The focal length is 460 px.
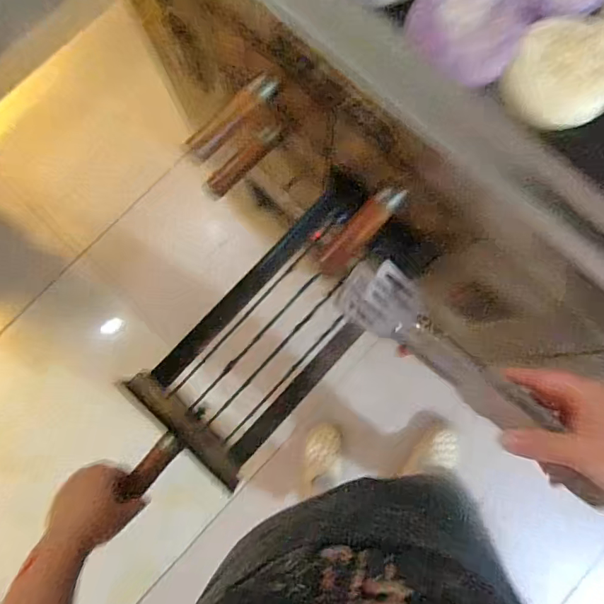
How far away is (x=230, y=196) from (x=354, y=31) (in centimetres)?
136.9

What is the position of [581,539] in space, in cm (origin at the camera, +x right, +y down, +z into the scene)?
(77.4, 65.8, 126.8)

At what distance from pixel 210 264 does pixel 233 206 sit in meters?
0.25

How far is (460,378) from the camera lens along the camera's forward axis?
0.36 meters

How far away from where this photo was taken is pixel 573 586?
1255 millimetres

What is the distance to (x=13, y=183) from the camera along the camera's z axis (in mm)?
1224

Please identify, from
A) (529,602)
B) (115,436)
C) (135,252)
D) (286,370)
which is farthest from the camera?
(115,436)

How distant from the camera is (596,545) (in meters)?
1.25

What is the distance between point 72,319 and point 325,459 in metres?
0.95

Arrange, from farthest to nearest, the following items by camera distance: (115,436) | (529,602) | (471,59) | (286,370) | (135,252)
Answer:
(115,436) > (135,252) > (529,602) > (286,370) > (471,59)

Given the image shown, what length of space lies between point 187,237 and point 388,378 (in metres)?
0.93

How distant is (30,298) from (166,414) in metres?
1.02

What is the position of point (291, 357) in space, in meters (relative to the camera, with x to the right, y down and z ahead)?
(-0.015, 0.078, 0.638)

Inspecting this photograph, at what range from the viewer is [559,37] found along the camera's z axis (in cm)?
39.6

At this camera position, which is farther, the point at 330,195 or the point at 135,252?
the point at 135,252

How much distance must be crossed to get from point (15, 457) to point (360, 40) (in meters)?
1.58

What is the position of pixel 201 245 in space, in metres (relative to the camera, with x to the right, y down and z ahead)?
(-0.398, -0.222, 1.803)

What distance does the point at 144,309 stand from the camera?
172.9 cm

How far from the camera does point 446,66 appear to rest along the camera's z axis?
40.5cm

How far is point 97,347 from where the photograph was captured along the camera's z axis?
166.2 centimetres

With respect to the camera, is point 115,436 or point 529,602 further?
point 115,436

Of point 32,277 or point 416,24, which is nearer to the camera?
point 416,24

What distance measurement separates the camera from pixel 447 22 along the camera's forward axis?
0.41 metres
